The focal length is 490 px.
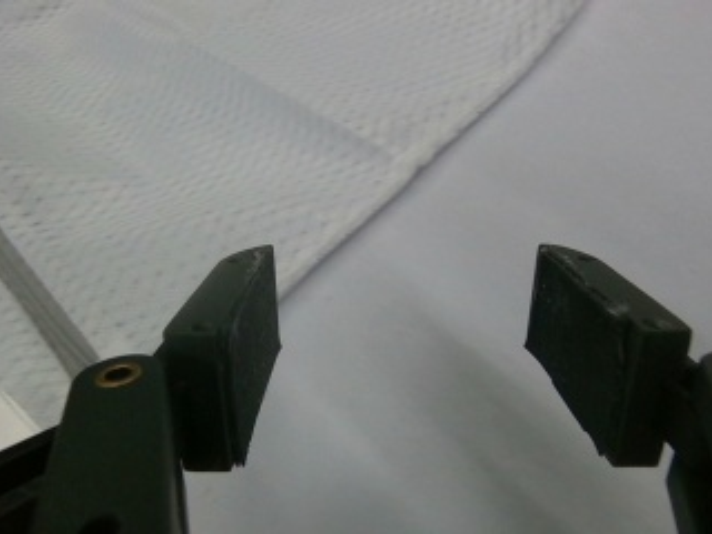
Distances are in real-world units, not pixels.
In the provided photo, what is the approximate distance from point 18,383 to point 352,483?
0.117 meters

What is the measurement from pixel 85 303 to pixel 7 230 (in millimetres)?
62

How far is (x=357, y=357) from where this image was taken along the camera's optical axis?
145mm

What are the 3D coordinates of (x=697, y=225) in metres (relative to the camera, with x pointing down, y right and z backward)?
(-0.013, 0.109, -0.148)

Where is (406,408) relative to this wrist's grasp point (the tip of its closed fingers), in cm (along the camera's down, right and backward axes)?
(3.3, 0.0, -2.2)

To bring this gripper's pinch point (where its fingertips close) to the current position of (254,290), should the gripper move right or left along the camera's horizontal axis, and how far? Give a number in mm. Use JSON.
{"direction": "left", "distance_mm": 32}

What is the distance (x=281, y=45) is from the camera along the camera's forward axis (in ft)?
0.805

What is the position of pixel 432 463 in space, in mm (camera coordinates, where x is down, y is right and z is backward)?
(51, 20, -124)

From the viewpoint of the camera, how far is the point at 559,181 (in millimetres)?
168

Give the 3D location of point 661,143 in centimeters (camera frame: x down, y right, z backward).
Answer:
(-4.5, 11.1, -16.9)

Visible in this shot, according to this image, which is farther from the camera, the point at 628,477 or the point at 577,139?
the point at 577,139

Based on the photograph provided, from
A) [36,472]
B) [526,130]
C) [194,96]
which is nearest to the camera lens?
[36,472]

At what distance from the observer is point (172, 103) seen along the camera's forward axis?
0.765ft

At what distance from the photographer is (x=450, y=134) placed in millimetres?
188

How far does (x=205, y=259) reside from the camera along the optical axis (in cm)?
17.6

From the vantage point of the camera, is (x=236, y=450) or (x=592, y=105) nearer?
(x=236, y=450)

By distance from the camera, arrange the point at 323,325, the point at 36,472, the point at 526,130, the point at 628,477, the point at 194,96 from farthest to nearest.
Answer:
the point at 194,96 → the point at 526,130 → the point at 323,325 → the point at 628,477 → the point at 36,472

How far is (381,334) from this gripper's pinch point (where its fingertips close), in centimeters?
3.9

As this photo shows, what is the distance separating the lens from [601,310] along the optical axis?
0.075 metres

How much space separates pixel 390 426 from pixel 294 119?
138 mm

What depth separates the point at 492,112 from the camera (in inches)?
7.55

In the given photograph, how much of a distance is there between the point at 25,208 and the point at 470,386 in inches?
7.73

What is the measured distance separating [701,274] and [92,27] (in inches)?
13.10

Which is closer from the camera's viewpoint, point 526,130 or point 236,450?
point 236,450

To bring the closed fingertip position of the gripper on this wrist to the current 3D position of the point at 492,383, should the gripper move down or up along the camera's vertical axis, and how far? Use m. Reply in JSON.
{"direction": "down", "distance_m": 0.026}

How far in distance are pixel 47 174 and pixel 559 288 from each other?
8.77 inches

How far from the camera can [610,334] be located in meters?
0.073
